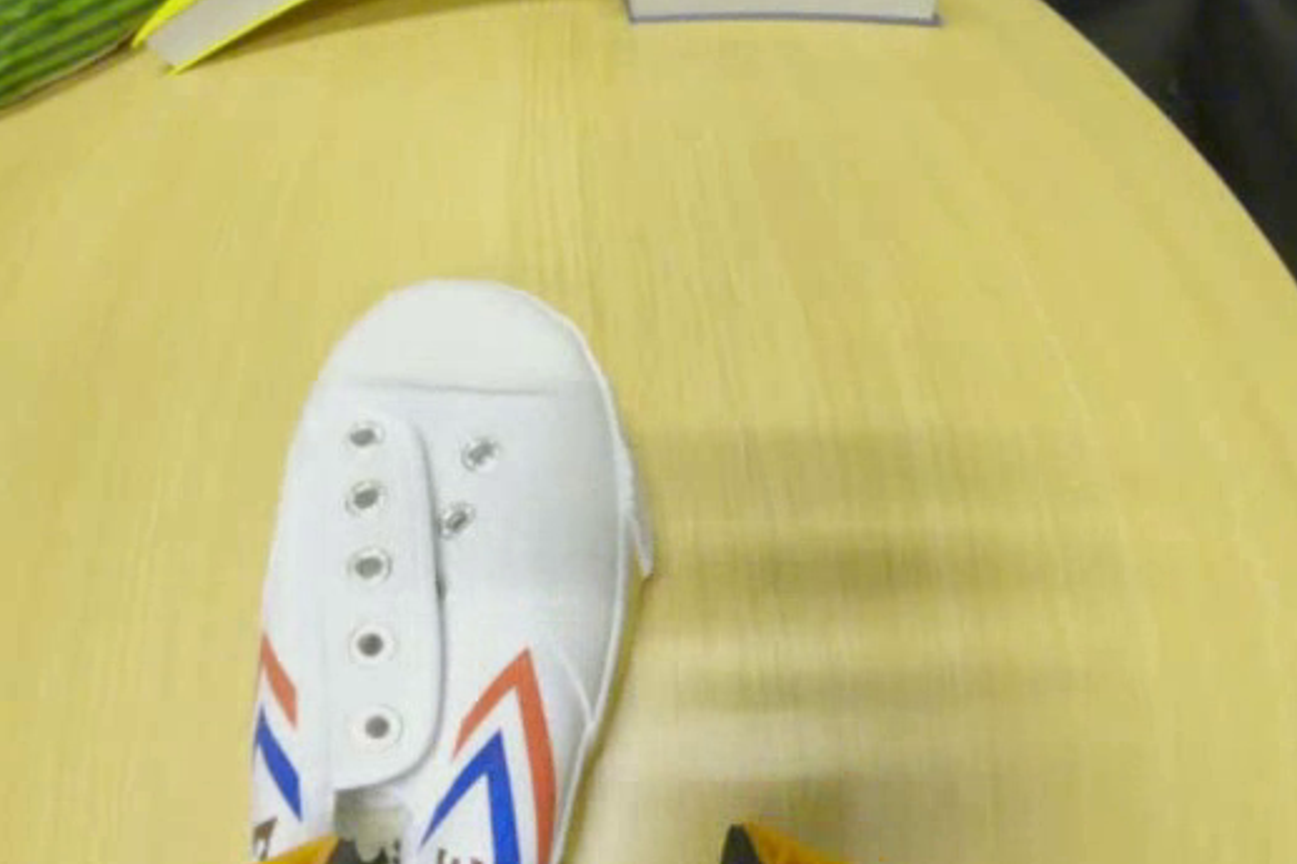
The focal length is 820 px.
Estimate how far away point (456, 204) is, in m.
0.277
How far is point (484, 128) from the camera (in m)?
0.294
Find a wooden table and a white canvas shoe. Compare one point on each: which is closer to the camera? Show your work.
Wooden table: pixel (970, 447), depth ≈ 21.1 cm
White canvas shoe: pixel (449, 622), depth ≈ 16.6 cm
Comparison: 16.6 < 21.1
Closer: white canvas shoe
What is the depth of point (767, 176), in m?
0.261
